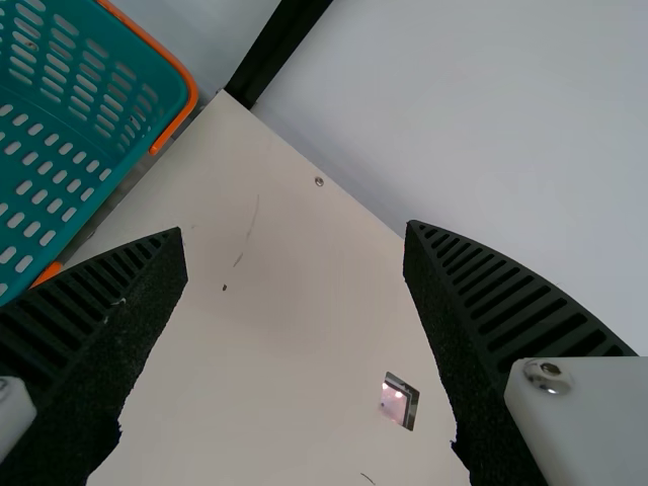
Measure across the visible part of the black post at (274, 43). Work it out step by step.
Actual size ≈ 4.0 cm
Edges: (260, 33), (289, 54)
Apparent size = sqrt((289 - 260)^2 + (54 - 33)^2) = 36 px
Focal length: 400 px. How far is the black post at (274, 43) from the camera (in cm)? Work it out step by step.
Distance from the camera = focal length * actual size / apparent size = 400 * 4.0 / 36 = 44.4 cm
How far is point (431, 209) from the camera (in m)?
0.606
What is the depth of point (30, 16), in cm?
40.3
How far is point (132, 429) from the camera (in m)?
0.320
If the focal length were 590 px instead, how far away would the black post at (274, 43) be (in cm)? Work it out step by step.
Distance from the camera = focal length * actual size / apparent size = 590 * 4.0 / 36 = 65.6 cm
